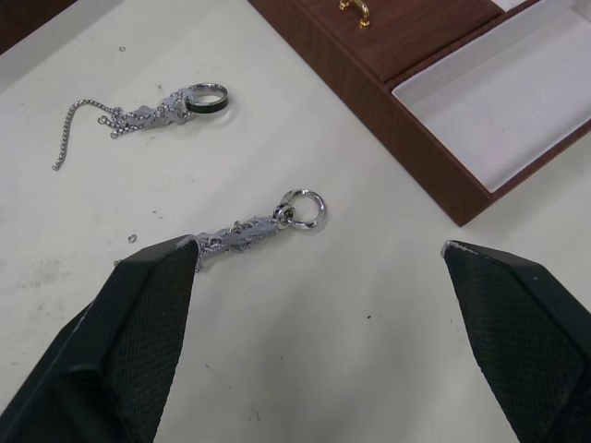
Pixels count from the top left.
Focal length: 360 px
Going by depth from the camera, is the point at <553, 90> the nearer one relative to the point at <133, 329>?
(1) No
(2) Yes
1

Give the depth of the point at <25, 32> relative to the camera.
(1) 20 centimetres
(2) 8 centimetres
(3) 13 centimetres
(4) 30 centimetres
1

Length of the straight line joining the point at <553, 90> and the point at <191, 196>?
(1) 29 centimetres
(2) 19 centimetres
2

